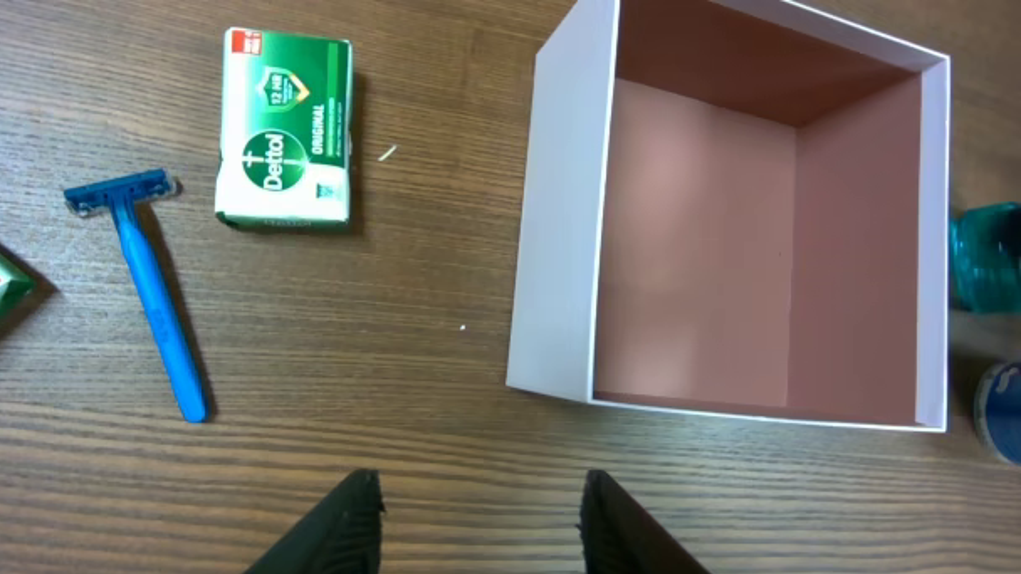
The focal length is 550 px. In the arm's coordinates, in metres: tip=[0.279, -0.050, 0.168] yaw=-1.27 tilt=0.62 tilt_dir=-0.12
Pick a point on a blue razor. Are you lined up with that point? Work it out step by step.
Blue razor: pixel (116, 193)
Going straight down, the gripper lands at: (379, 406)
Gap right in the image ≈ -0.117 m
Gap up in the image ≈ 0.094 m
Image right, in the arm's axes = (cos(yaw), sin(yaw)) = (cos(-1.27), sin(-1.27)) = (0.296, -0.955)
Image up, in the arm's axes = (-sin(yaw), cos(yaw)) = (0.955, 0.296)
Move = gap right * image right + gap up * image up = -0.117 * (0.296, -0.955) + 0.094 * (0.955, 0.296) = (0.055, 0.140) m
Target = tip + move = (0.279, -0.050) + (0.055, 0.140) = (0.334, 0.090) m
Length of the move = sqrt(0.055^2 + 0.140^2) = 0.150 m
Lined up (within 0.02 m)? 0.150 >= 0.02, so no
